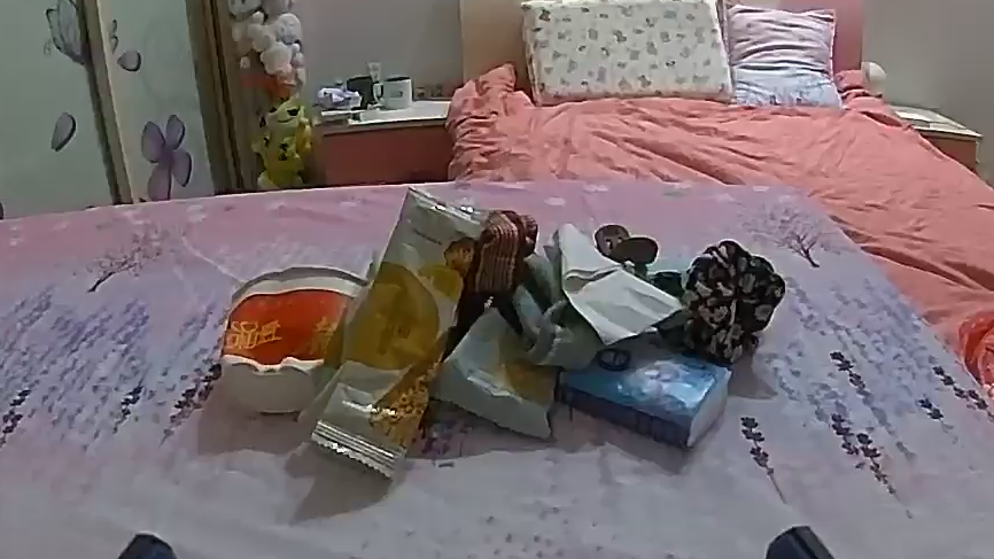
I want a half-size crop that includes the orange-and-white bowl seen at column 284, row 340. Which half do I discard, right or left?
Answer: right
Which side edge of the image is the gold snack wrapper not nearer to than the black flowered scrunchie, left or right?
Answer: right
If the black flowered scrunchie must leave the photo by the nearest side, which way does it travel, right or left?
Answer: right
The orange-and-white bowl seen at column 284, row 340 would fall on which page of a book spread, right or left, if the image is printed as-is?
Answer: left
